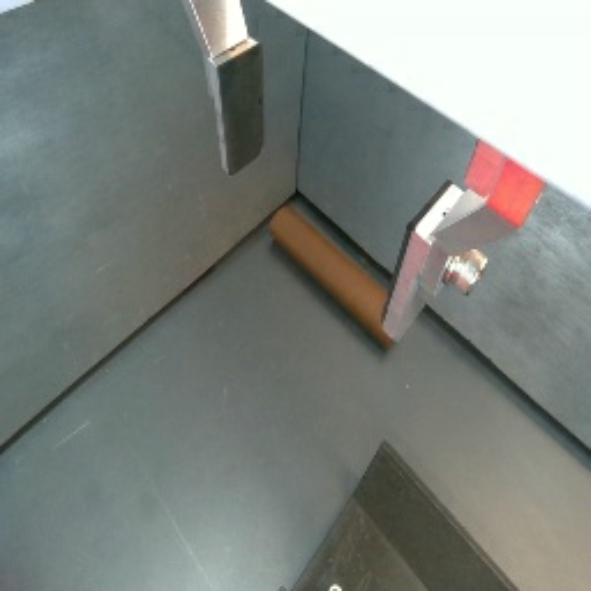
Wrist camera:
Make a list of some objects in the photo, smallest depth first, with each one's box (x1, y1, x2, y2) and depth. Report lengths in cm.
- black plastic tray: [293, 443, 515, 591], 24.6 cm
- brown cylinder: [270, 205, 392, 349], 33.7 cm

